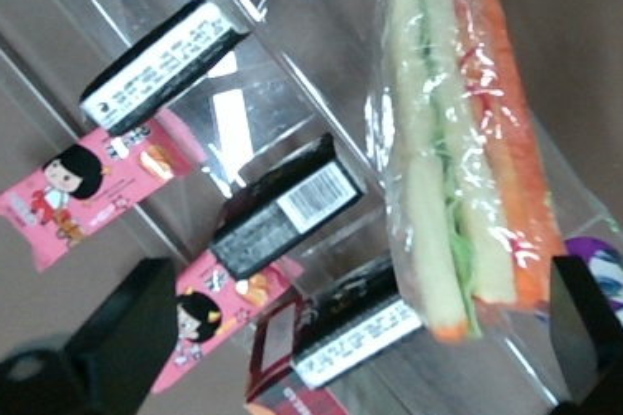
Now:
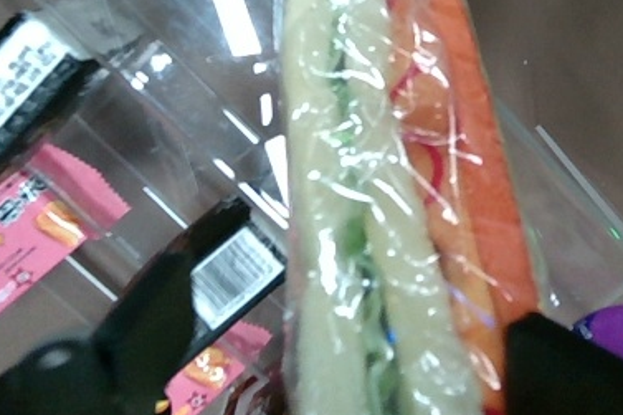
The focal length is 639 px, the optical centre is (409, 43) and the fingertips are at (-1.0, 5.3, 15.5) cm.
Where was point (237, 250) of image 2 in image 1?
[325, 178]
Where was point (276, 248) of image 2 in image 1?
[352, 179]
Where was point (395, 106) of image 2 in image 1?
[461, 69]
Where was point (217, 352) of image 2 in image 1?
[263, 278]
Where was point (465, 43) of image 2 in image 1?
[503, 39]
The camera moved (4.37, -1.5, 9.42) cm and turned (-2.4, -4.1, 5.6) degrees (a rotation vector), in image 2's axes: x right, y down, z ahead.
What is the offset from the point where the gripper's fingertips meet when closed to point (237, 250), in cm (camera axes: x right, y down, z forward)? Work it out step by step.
In image 1: (325, 178)
Lens distortion: small
Corrected for the turn = (325, 178) rotated by (2.4, 4.1, -5.6) degrees = (384, 155)
Disparity in x = 384 - 237 = 147 px
Pixels from centre = 384 - 409 = -25 px
Depth = (focal length · move right - pixels from centre · move ahead) / disparity = (639 · 4.37 - (-25) · 9.42) / 147 = (2792.43 - (-235.5)) / 147 = 3027.93 / 147 = 20.6 cm
Right of the camera = (x - centre x) · depth / focal length = (237 - 409) · 20.6 / 639 = -5.5 cm
Down from the camera = (y - centre y) · depth / focal length = (250 - 43) · 20.6 / 639 = 6.7 cm
From the fingertips = (right, down, depth) - fingertips = (-5.5, 6.7, 20.6) - (-1.0, 5.3, 15.5) = (-4.5, 1.4, 5.1) cm
If I closed now, would that point be between the fingertips? no
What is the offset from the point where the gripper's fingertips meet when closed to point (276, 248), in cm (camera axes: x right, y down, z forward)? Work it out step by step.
In image 1: (352, 179)
Lens distortion: small
Corrected for the turn = (352, 179) rotated by (2.4, 4.1, -5.6) degrees = (410, 154)
Disparity in x = 410 - 276 = 134 px
Pixels from centre = 410 - 409 = 1 px
Depth = (focal length · move right - pixels from centre · move ahead) / disparity = (639 · 4.37 - 1 · 9.42) / 134 = (2792.43 - 9.42) / 134 = 2783.01 / 134 = 20.8 cm
Right of the camera = (x - centre x) · depth / focal length = (276 - 409) · 20.8 / 639 = -4.3 cm
Down from the camera = (y - centre y) · depth / focal length = (248 - 43) · 20.8 / 639 = 6.7 cm
From the fingertips = (right, down, depth) - fingertips = (-4.3, 6.7, 20.8) - (-1.0, 5.3, 15.5) = (-3.3, 1.4, 5.3) cm
If I closed now, would that point be between the fingertips? no
